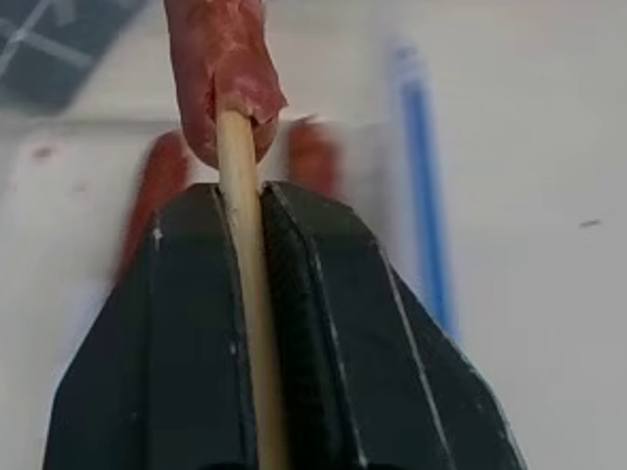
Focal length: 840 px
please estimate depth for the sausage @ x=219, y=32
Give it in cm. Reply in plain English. I'd estimate 11.6 cm.
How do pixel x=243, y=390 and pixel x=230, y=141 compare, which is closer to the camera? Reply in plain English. Looks like pixel x=243, y=390.
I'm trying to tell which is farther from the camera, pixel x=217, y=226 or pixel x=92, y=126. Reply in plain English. Pixel x=92, y=126 lies farther out.
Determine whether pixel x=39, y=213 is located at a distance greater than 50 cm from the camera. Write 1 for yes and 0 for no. 0
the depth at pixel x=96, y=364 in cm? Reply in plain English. The depth is 6.8 cm.
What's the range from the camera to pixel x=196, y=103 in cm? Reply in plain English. Pixel x=196, y=103 sits about 11.0 cm away.
